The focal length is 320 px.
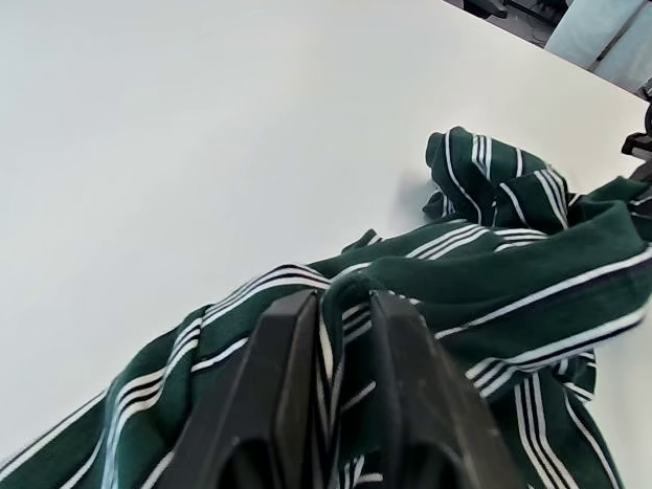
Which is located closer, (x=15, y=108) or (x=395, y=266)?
(x=395, y=266)

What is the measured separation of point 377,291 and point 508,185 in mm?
114

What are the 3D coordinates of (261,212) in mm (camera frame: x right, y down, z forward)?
(-36, -18, 179)

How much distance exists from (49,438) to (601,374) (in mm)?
254

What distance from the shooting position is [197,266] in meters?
0.150

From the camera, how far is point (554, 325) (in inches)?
3.54

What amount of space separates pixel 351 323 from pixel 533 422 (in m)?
0.084

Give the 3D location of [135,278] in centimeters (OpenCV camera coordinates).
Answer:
(-8.2, 1.5, 13.9)

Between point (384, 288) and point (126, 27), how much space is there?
282 mm

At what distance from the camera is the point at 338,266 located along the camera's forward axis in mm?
123

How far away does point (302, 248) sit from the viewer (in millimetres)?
171

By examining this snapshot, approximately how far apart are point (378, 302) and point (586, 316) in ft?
0.197

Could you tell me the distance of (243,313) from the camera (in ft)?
0.323

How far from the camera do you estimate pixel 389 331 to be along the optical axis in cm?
7.0

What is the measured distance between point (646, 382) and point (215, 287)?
0.249 meters

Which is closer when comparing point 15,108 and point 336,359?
point 336,359

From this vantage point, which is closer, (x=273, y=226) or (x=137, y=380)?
(x=137, y=380)

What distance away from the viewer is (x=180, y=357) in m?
0.097

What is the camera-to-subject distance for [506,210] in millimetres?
163

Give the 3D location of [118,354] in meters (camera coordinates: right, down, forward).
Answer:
(-0.077, 0.041, 0.118)

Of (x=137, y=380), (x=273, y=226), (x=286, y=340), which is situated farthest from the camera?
(x=273, y=226)

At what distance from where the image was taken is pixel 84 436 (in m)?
0.097

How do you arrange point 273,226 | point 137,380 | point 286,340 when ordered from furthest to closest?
point 273,226 → point 137,380 → point 286,340
